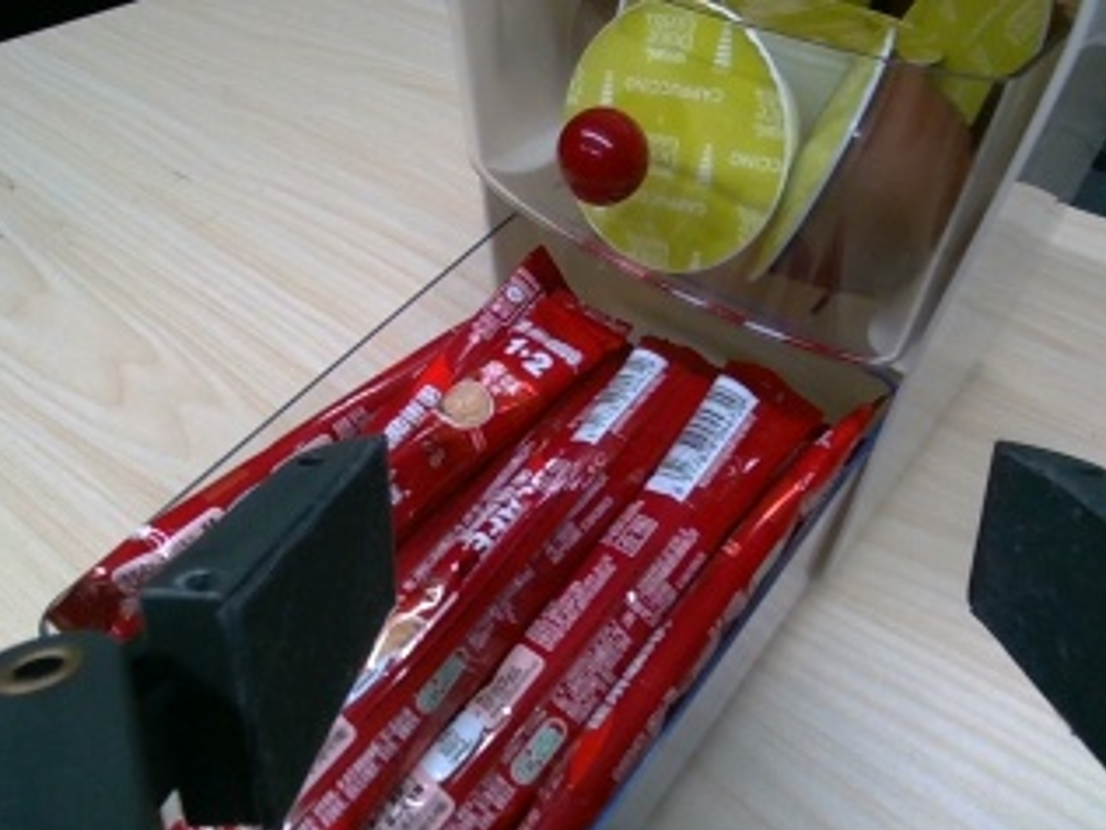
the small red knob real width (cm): 1.6
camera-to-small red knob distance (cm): 13.7
